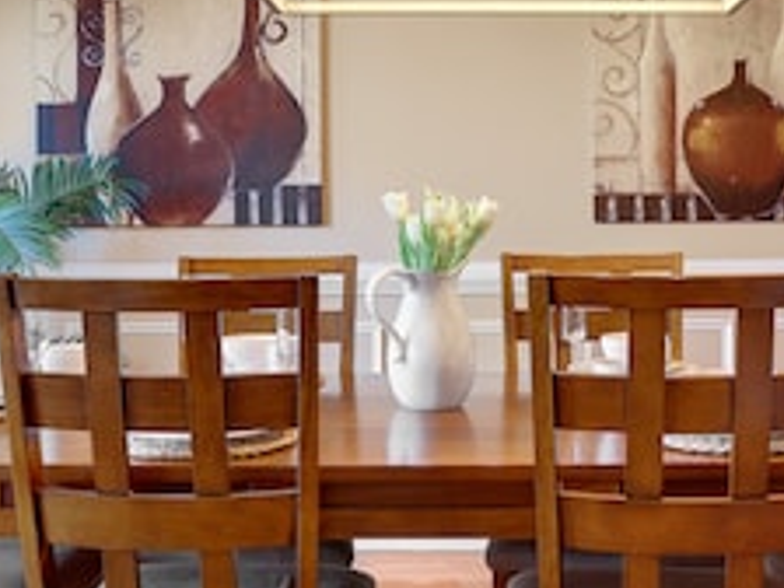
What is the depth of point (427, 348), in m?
2.219
